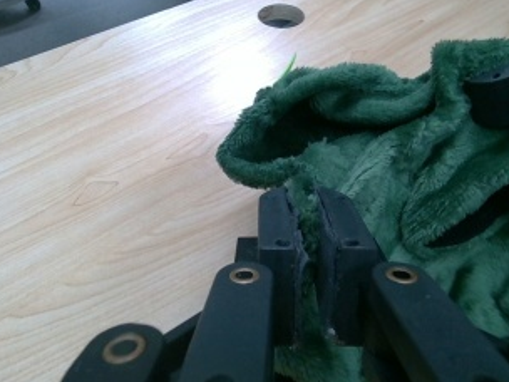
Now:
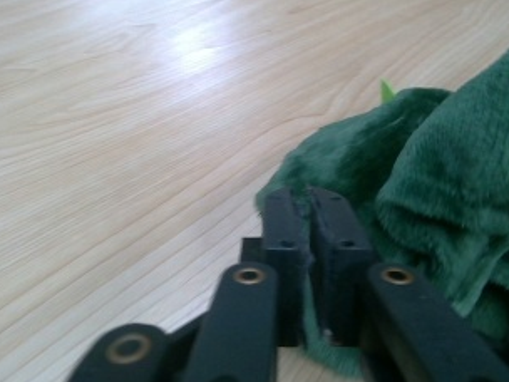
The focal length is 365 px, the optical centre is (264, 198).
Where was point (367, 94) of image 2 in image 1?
hidden
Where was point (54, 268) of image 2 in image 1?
out of view
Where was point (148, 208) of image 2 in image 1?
hidden
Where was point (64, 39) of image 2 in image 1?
[144, 143]
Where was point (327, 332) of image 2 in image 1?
on the gripper
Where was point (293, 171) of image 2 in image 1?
hidden
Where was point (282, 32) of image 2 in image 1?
hidden
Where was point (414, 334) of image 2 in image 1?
on the gripper
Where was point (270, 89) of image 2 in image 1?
hidden
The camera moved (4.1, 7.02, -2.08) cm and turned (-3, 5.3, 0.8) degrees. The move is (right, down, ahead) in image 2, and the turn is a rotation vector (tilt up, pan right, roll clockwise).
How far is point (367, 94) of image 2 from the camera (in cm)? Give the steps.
Match in image 1: hidden, so can't triangulate
Depth ≈ 27.5 cm
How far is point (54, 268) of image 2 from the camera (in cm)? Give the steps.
Match in image 1: out of view, so can't triangulate
Depth ≈ 18.4 cm
